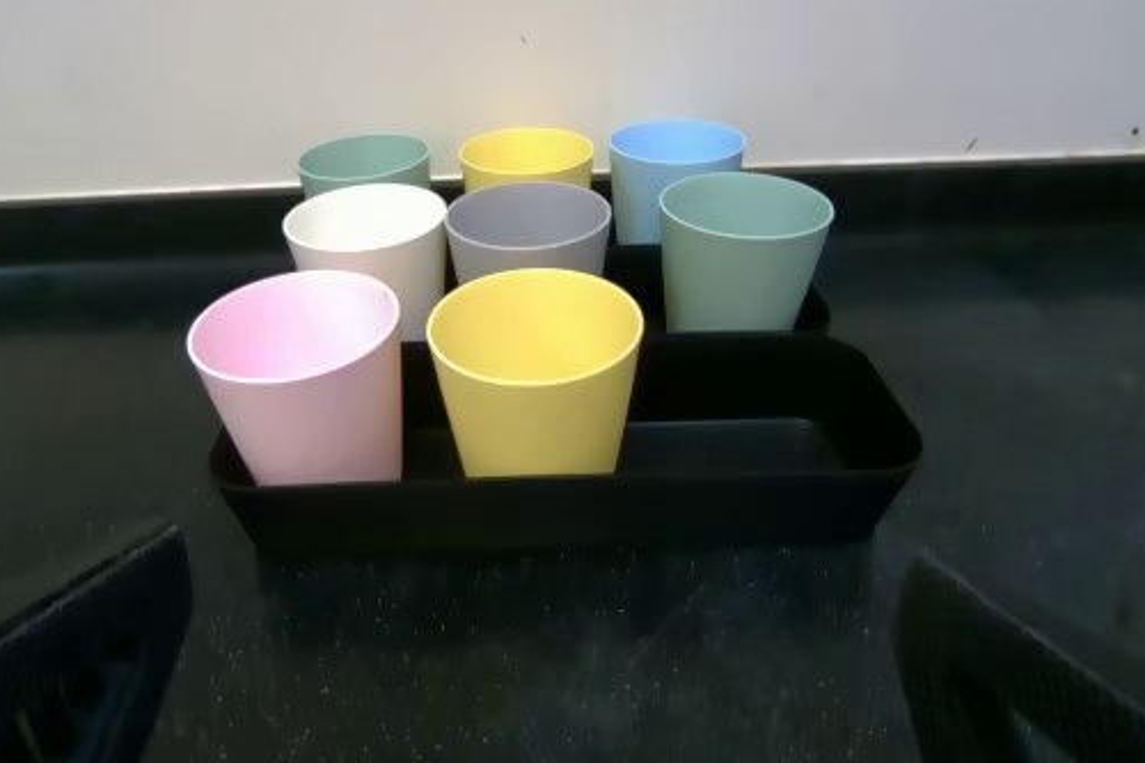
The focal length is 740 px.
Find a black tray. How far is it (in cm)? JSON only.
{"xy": [772, 443], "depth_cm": 32.9}
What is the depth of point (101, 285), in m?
0.486
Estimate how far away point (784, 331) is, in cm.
31.8
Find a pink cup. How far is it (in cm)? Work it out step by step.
Pixel: (294, 340)
Edge pixels: (294, 273), (294, 482)
Span in pixels = 482 - 273 = 209 px
Physical span ≈ 8.0 cm
Depth = focal length · physical span / span in pixels = 740 · 8.0 / 209 = 28.3 cm
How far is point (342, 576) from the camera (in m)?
0.279
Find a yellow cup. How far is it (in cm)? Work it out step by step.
Pixel: (537, 326)
Edge pixels: (533, 269), (538, 472)
Span in pixels = √((538 - 533)² + (472 - 269)²) = 203 px
Physical span ≈ 7.8 cm
Depth = focal length · physical span / span in pixels = 740 · 7.8 / 203 = 28.4 cm
